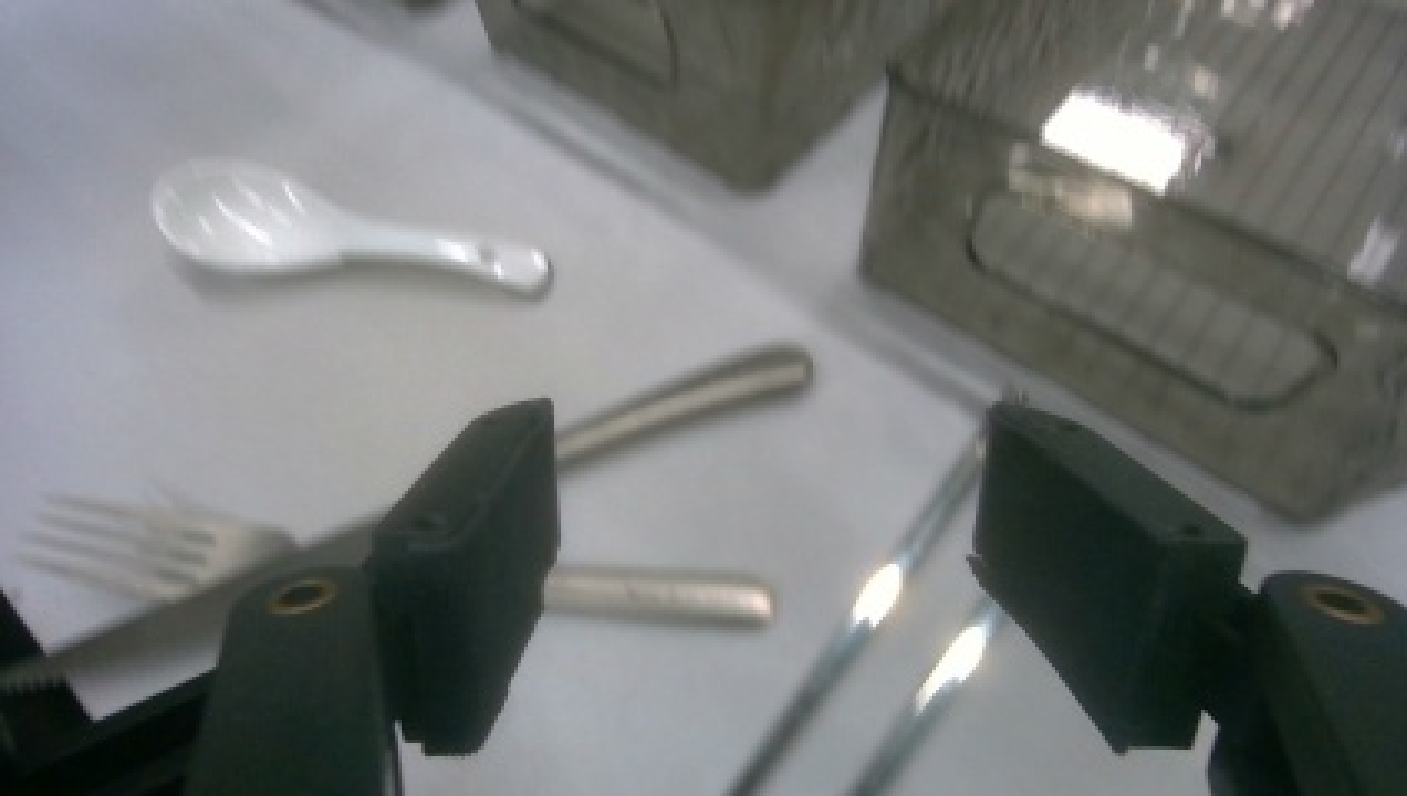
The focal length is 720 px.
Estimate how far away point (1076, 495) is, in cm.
7.9
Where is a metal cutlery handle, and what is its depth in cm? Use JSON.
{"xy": [652, 595], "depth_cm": 19.2}
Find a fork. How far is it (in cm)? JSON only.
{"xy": [147, 552], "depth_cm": 20.4}
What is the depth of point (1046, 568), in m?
0.086
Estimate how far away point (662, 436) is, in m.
0.216
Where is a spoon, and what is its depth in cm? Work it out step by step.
Location: (247, 223)
Endpoints: (154, 203), (547, 268)
Size in the image = sqrt((547 - 154)^2 + (268 - 203)^2) = 398 px
Physical size ≈ 13.7 cm
Distance from the camera = focal length * physical size / size in the image = 720 * 13.7 / 398 = 24.8 cm
